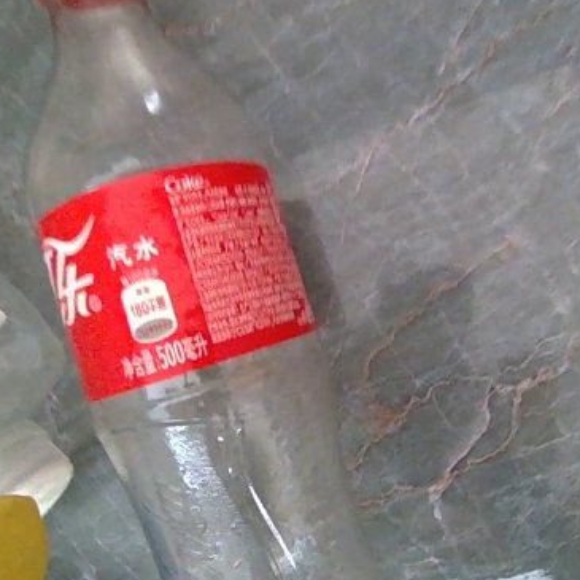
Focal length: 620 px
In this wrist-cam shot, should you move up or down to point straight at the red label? Up.
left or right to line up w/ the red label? Left.
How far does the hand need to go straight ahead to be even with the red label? 0.055 m.
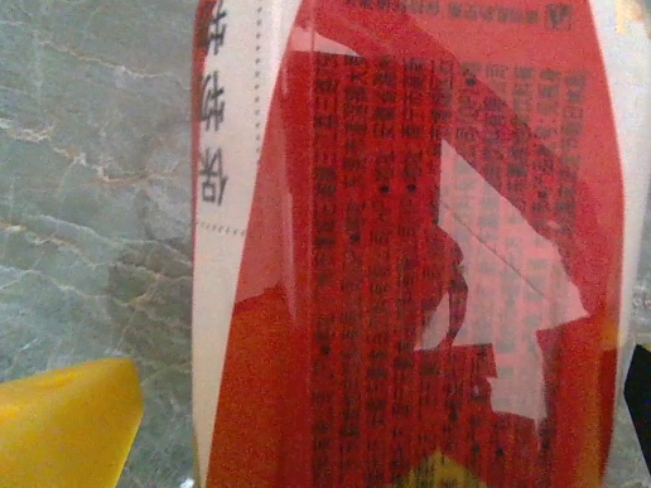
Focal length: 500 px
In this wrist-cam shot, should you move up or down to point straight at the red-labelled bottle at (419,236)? Up.
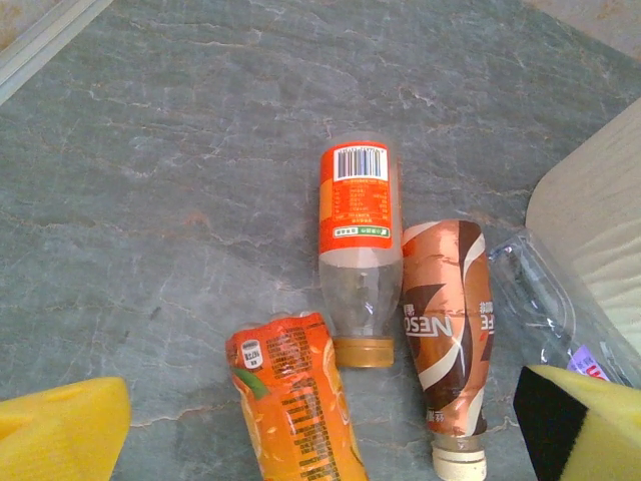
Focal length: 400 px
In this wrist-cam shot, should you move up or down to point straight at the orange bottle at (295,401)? Down.
